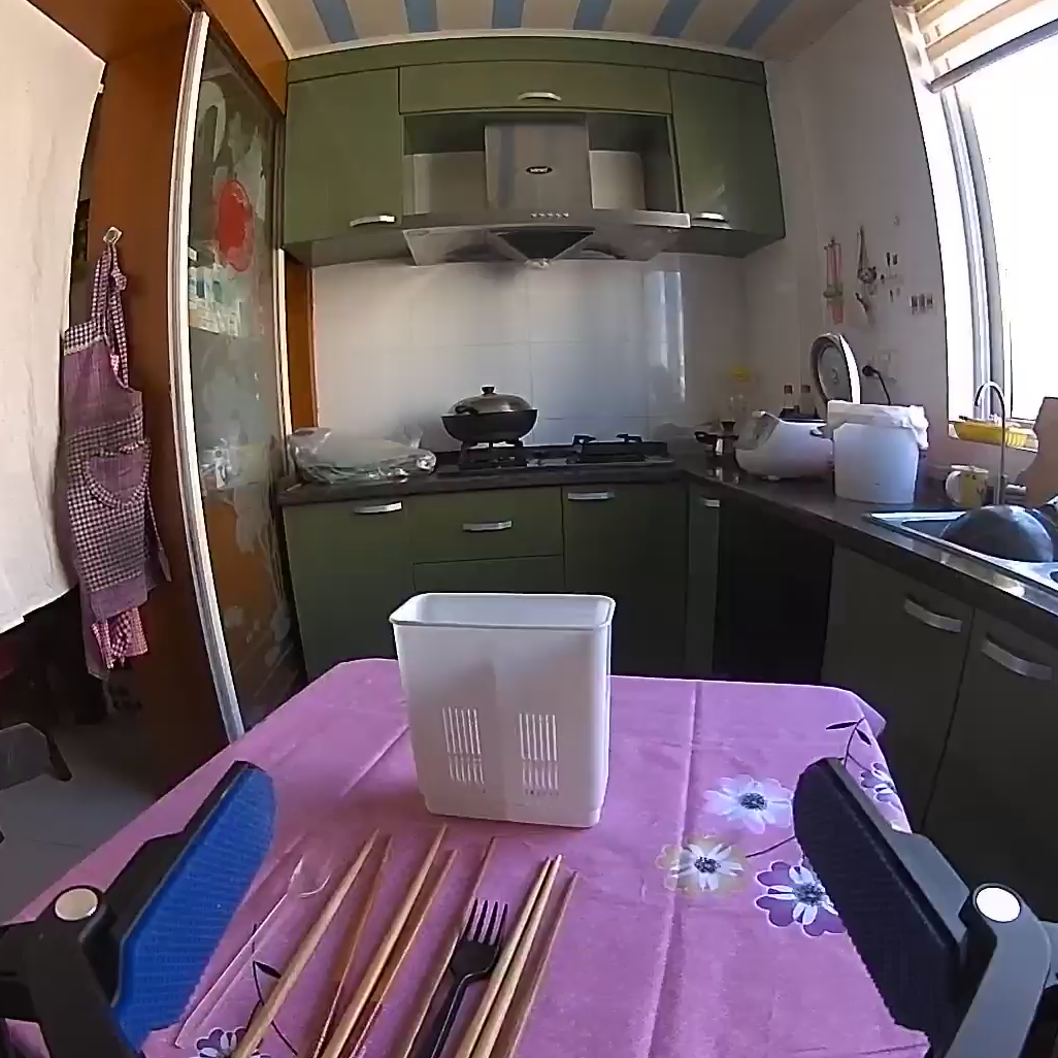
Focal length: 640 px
Turn this photo 90° to the right: does the spoon at (310, 875) end up above or below the matte black plastic fork at (476, 950)? Answer: Above.
If a vertical crop line were drawn between the matte black plastic fork at (476, 950) and the spoon at (310, 875), which side, right or left, should you keep to retain the matte black plastic fork at (476, 950)? Answer: Right.
